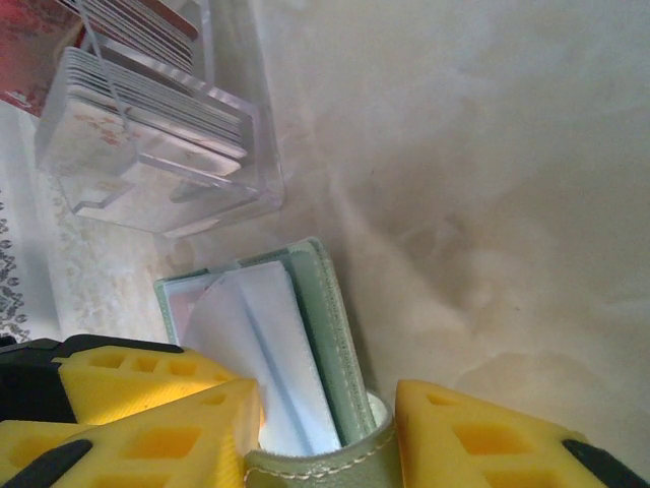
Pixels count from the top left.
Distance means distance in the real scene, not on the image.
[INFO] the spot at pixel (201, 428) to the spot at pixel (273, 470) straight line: 2 centimeters
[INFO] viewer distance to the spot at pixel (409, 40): 9 centimeters
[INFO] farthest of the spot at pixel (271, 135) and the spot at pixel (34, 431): the spot at pixel (271, 135)
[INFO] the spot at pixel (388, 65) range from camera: 10 centimeters
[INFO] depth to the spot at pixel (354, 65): 11 centimeters
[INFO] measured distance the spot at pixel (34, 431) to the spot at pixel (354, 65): 12 centimeters
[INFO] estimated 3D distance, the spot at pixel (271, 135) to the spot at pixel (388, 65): 5 centimeters
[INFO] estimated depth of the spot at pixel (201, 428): 7 centimeters
